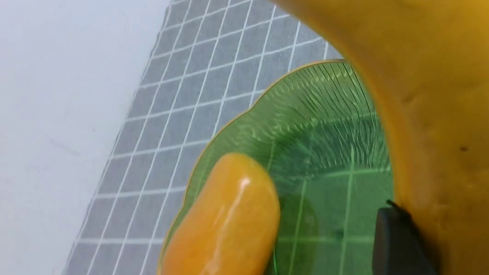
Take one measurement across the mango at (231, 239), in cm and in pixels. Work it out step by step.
Real size ≈ 6.8 cm
Endpoints: (184, 217), (269, 257)
Size in pixels = √((269 - 184)² + (257 - 217)²) = 94 px
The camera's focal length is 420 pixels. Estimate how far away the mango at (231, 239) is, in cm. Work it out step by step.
Distance from the camera = focal length · real size / size in pixels = 420 · 6.8 / 94 = 30.4 cm
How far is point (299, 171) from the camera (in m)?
0.346
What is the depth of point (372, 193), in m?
0.299
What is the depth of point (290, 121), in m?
0.352
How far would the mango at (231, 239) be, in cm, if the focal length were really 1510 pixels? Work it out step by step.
Distance from the camera = focal length · real size / size in pixels = 1510 · 6.8 / 94 = 109.2 cm
